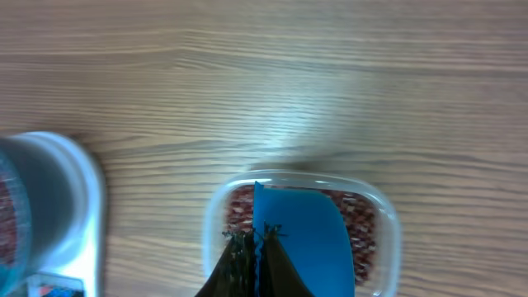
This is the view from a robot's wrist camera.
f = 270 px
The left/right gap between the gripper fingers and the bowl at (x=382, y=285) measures 97 millimetres to the right.
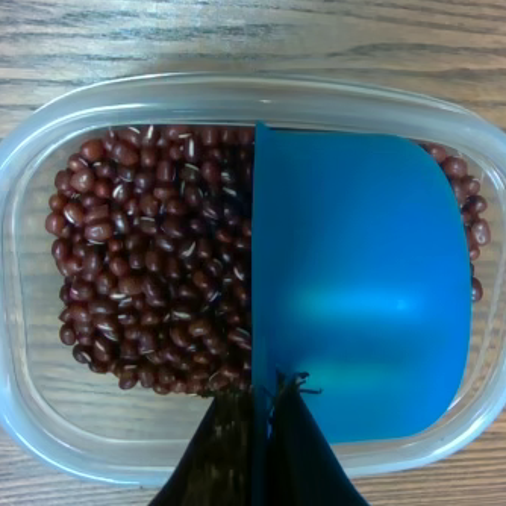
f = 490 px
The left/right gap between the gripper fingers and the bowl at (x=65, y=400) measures 92 millimetres to the left.
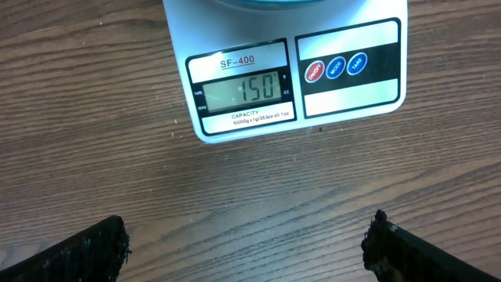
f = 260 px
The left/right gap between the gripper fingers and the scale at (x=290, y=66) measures 26 millimetres to the right.
